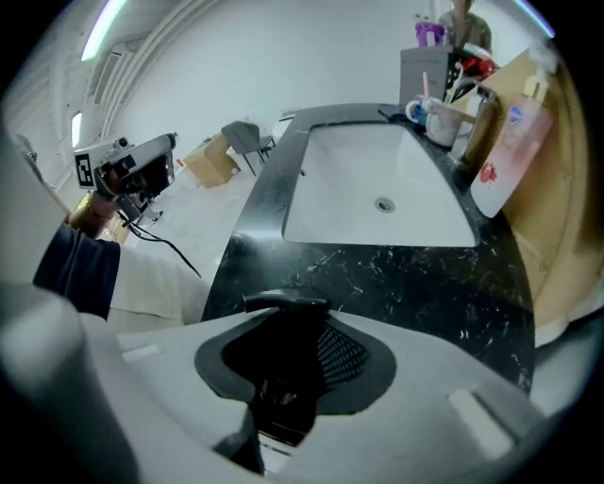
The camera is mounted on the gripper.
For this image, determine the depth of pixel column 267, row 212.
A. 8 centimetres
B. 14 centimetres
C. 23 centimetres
C. 23 centimetres
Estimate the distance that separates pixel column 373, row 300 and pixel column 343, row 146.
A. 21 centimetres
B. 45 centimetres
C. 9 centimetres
B. 45 centimetres
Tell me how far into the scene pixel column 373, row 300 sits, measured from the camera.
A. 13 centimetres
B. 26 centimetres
A. 13 centimetres
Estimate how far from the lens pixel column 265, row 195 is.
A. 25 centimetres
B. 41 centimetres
A. 25 centimetres
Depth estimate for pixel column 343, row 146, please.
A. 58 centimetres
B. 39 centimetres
B. 39 centimetres
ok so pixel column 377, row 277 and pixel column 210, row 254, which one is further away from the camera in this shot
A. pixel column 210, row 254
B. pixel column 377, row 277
A. pixel column 210, row 254
